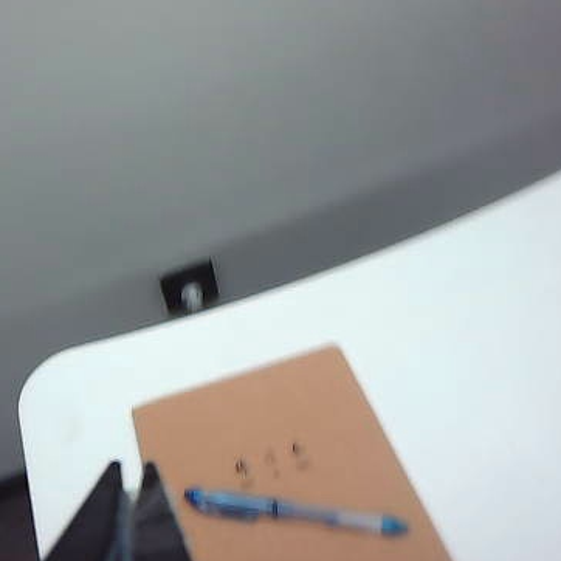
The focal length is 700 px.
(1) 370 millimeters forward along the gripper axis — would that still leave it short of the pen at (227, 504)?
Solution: no
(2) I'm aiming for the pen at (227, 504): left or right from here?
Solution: right
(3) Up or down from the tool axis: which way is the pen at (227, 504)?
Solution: down
